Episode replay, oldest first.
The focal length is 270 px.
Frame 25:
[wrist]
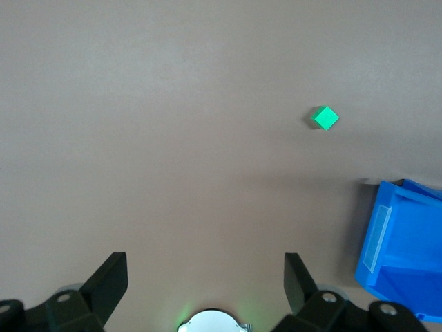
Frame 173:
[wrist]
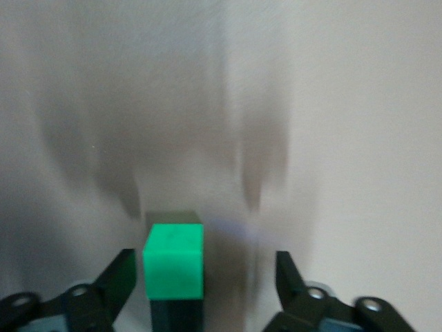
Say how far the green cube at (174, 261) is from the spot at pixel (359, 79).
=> Roughly 0.160 m.
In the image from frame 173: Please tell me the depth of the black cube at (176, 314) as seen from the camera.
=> Looks like 0.199 m.
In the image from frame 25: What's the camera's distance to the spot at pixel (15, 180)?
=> Estimated at 0.621 m.
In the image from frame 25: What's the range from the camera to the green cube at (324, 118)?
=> It's 0.528 m away.
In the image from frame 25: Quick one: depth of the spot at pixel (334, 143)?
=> Estimated at 0.567 m.
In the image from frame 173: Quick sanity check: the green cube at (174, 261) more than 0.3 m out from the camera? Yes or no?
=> no
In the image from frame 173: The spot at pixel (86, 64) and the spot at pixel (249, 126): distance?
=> I'd say 0.107 m.
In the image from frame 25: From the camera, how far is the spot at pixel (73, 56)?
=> About 0.544 m.
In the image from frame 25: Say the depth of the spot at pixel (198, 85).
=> I'd estimate 0.548 m.
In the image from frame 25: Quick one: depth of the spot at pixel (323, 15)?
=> Roughly 0.505 m from the viewpoint.
